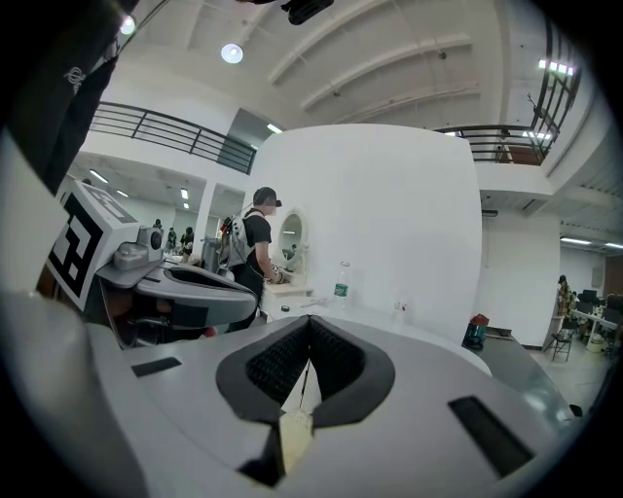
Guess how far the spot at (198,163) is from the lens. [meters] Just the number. 2.482
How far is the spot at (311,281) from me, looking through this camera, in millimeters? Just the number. 1352
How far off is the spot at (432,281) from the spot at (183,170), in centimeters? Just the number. 415.3
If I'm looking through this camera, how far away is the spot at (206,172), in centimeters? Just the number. 264.3
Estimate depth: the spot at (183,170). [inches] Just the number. 90.4
